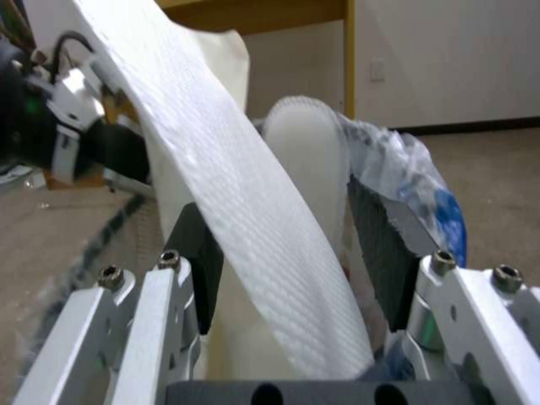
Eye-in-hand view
Pixel x=46, y=98 lies at roughly 206 millimeters from the camera.
Pixel x=493, y=243 lies at roughly 827 millimeters from the camera.
Pixel x=450, y=111 lies at roughly 1684 millimeters from the camera.
Pixel x=111, y=251 lies at roughly 224 millimeters from the camera.
